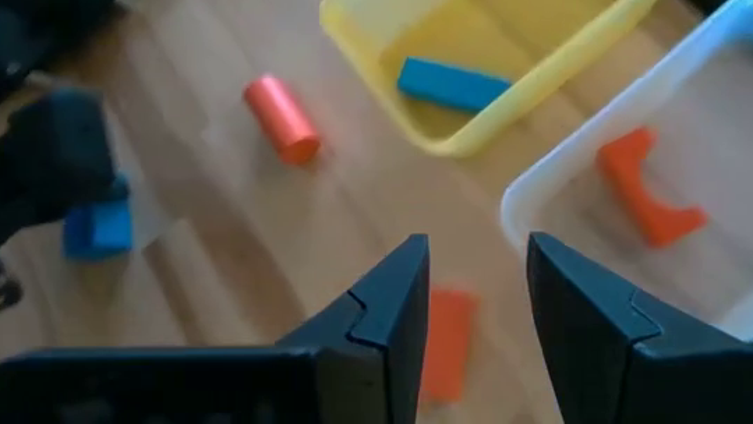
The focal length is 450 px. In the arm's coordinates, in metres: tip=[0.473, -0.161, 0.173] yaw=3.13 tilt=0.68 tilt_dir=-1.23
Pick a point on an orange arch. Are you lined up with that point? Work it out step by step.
Orange arch: at (636, 187)
Spot straight below the gripper: (533, 280)
Offset right in the image ~ 0.061 m
Offset up in the image ~ 0.051 m
Image right, in the arm's axes = (cos(yaw), sin(yaw)) = (cos(3.13), sin(3.13)) = (-1.000, 0.012)
Image up, in the arm's axes = (-sin(yaw), cos(yaw)) = (-0.012, -1.000)
Move = offset right * image right + offset up * image up = 0.061 * (-1.000, 0.012) + 0.051 * (-0.012, -1.000) = (-0.062, -0.050) m
Goal = tip + move = (0.473, -0.161) + (-0.062, -0.050) = (0.411, -0.211) m
Distance to move = sqrt((-0.062)**2 + (-0.050)**2) = 0.080 m
Lined up (within 0.02 m)? 0.080 >= 0.02, so no
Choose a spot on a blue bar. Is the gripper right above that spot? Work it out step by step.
Blue bar: at (452, 82)
Spot straight below the gripper: (533, 280)
Offset right in the image ~ -0.045 m
Offset up in the image ~ 0.127 m
Image right, in the arm's axes = (cos(yaw), sin(yaw)) = (cos(3.13), sin(3.13)) = (-1.000, 0.012)
Image up, in the arm's axes = (-sin(yaw), cos(yaw)) = (-0.012, -1.000)
Move = offset right * image right + offset up * image up = -0.045 * (-1.000, 0.012) + 0.127 * (-0.012, -1.000) = (0.043, -0.128) m
Goal = tip + move = (0.473, -0.161) + (0.043, -0.128) = (0.516, -0.289) m
Distance to move = sqrt(0.043**2 + (-0.128)**2) = 0.135 m
Lined up (within 0.02 m)? 0.135 >= 0.02, so no
